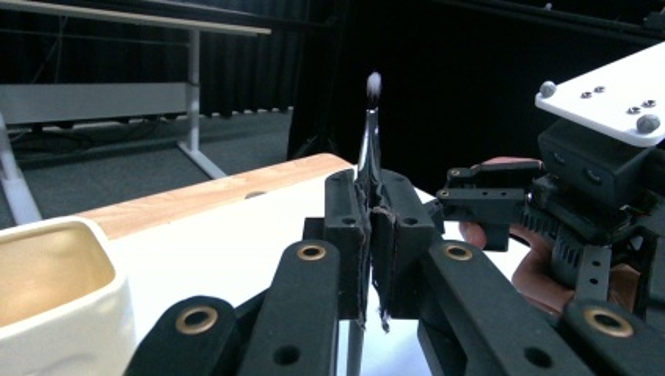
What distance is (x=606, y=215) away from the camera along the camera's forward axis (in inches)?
6.25

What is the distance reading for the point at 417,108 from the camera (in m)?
1.29

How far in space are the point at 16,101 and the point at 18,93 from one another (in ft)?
0.10

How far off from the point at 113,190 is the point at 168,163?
0.32 metres

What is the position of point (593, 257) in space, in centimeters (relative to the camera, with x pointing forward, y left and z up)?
(15.3, -11.8, -3.1)

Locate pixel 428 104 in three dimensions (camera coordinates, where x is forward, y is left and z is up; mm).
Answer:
(1259, -356, 312)

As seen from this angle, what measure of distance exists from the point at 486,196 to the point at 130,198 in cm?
153.1

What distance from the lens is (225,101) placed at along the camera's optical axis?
230.3cm

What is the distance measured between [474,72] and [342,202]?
1191 mm

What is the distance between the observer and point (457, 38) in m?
1.13

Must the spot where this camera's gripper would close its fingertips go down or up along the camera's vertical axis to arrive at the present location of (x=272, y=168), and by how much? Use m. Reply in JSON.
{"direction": "up", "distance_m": 0.044}

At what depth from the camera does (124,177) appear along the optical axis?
1.53 m

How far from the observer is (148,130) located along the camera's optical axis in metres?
1.97

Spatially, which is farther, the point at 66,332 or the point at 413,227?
the point at 66,332

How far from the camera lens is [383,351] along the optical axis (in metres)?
0.31

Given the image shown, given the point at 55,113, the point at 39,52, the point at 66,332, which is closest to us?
the point at 66,332

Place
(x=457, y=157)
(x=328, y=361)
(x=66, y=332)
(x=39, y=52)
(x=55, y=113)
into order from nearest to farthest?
(x=328, y=361)
(x=66, y=332)
(x=457, y=157)
(x=55, y=113)
(x=39, y=52)

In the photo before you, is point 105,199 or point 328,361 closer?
point 328,361

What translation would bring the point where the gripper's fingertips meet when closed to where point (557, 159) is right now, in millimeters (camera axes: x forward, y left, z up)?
(52, -101, 22)

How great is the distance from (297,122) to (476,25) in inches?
32.97

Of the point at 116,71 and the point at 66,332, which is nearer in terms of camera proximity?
the point at 66,332

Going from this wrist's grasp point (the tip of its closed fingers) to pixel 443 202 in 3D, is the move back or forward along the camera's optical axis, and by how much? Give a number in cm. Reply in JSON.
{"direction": "forward", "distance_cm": 10.0}

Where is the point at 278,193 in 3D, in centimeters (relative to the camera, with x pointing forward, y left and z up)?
(51.6, 8.2, -0.8)

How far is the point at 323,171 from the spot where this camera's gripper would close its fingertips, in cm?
54.3

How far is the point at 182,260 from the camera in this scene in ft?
1.18

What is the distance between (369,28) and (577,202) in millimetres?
1370

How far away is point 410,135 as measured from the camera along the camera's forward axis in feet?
4.42
